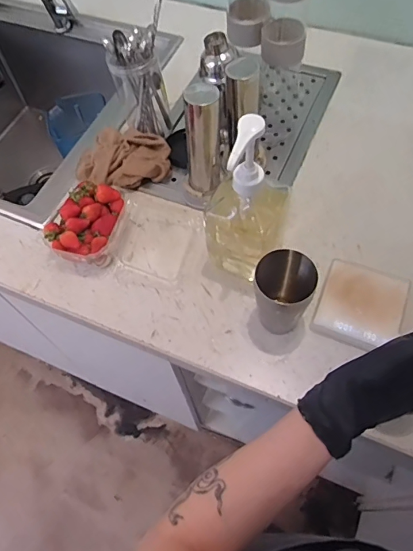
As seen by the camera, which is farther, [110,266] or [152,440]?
[152,440]

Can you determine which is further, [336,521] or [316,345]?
[336,521]

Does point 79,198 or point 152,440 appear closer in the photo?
point 79,198

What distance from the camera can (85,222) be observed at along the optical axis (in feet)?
2.240

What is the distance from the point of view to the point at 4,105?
4.125 ft

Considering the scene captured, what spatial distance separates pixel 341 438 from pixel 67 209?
53.2cm

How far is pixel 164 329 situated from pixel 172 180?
296 millimetres

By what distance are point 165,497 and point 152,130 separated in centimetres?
99.3

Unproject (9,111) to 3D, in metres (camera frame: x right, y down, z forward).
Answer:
(-0.573, -0.478, 1.263)

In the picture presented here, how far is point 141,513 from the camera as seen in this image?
121.2 centimetres

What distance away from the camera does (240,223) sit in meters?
0.603

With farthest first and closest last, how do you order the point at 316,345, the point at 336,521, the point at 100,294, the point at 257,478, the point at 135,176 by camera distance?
the point at 336,521 > the point at 135,176 > the point at 100,294 > the point at 316,345 > the point at 257,478

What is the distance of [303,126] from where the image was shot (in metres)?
0.832

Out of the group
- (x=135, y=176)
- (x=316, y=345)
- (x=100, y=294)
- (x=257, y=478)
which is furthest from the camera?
(x=135, y=176)

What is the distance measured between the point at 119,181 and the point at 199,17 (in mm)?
514

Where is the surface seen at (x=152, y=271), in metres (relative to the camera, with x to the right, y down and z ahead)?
(-0.089, -0.007, 0.713)

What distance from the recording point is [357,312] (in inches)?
24.75

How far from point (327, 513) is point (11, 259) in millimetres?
1057

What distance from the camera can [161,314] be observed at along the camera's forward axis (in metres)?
0.680

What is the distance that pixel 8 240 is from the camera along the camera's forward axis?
0.759 m

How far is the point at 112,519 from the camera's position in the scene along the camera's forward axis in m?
1.209

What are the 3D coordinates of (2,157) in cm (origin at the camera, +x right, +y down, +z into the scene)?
(-59.4, -34.3, 126.5)

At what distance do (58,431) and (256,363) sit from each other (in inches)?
36.96
